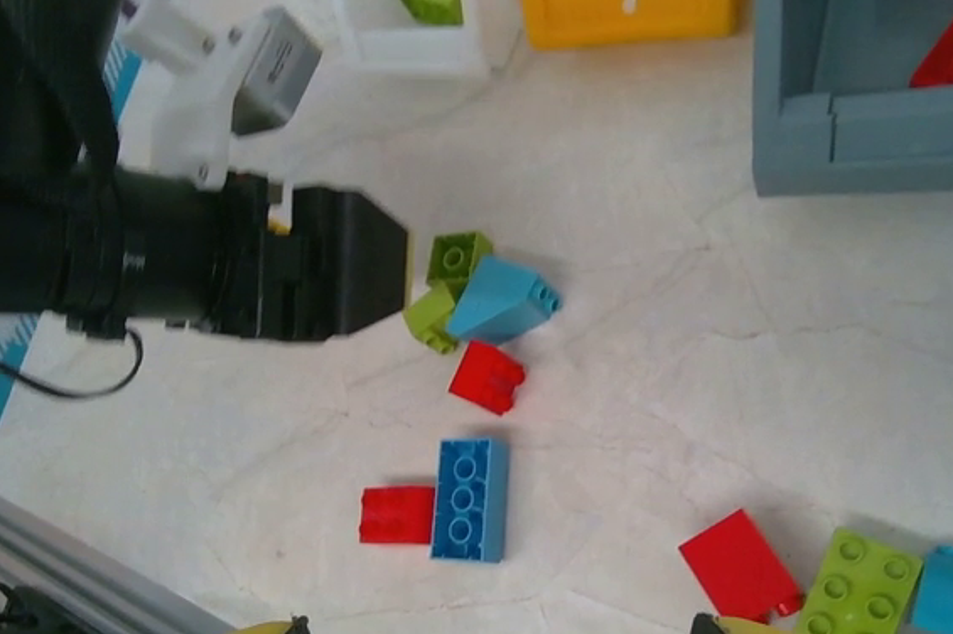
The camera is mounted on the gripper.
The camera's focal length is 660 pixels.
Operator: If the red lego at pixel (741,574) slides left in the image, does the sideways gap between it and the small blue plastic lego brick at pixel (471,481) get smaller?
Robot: Yes
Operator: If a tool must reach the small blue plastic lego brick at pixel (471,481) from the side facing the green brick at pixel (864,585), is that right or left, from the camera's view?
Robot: Right
